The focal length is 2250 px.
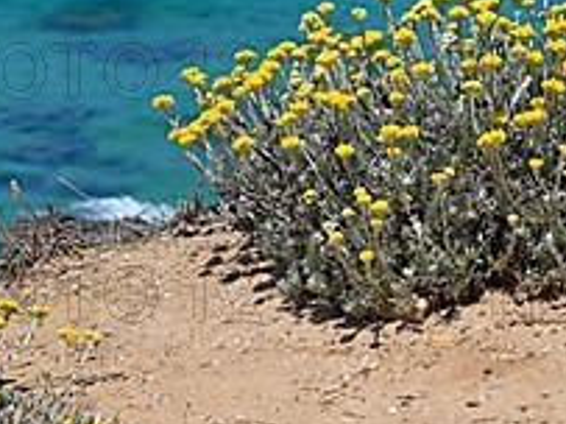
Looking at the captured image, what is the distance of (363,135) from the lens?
28.5 feet

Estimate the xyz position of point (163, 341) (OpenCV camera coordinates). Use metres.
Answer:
(-0.46, 0.49, 8.55)

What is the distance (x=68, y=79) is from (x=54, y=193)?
90.1 inches

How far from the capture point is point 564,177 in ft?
27.3

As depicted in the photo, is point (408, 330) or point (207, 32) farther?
point (207, 32)

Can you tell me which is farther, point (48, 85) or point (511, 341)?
point (48, 85)

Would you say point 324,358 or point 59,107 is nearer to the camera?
point 324,358

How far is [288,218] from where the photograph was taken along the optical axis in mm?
8781

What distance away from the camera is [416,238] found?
27.3 ft

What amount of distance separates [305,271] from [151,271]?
0.96m

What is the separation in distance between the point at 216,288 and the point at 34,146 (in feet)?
15.4

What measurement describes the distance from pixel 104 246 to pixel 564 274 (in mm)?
2516

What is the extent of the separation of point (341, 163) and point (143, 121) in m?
5.22

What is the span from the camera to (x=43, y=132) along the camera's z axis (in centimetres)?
1372

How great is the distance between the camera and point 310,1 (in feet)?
54.8

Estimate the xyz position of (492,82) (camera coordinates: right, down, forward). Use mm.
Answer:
(787, -489, 8564)

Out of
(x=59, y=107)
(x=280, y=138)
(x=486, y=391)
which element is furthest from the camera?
(x=59, y=107)

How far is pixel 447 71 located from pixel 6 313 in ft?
7.27

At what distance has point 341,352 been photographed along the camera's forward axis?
809 cm

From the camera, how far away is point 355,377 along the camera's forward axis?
787cm

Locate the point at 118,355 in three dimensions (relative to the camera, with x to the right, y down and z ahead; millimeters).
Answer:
(-619, 541, 8466)

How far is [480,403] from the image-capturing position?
24.7ft

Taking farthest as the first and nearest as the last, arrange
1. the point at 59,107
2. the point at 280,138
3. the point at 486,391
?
the point at 59,107, the point at 280,138, the point at 486,391
